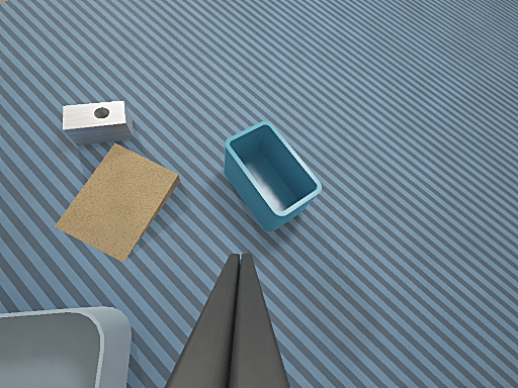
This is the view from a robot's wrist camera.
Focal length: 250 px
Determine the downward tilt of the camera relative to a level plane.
66°
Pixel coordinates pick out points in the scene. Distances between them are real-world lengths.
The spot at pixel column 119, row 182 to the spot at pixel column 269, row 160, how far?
17.9 cm
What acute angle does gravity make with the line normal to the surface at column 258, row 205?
90°
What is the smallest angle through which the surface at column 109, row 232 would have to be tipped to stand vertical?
81°
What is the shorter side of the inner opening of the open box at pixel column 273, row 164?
5.3 cm
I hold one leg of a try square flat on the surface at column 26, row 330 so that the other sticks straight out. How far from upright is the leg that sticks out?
0°
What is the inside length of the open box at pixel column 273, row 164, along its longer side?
9.4 cm
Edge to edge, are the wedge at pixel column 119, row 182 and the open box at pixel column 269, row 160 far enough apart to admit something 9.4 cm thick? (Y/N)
N
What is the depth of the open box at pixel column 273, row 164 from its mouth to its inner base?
5.7 cm
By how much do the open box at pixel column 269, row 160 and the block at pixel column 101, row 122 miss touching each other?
12.1 cm
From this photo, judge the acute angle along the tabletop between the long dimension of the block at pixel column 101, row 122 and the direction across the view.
15°
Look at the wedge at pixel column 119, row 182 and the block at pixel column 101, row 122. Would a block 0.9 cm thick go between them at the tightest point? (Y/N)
Y
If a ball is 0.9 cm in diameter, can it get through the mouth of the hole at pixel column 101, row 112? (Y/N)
Y
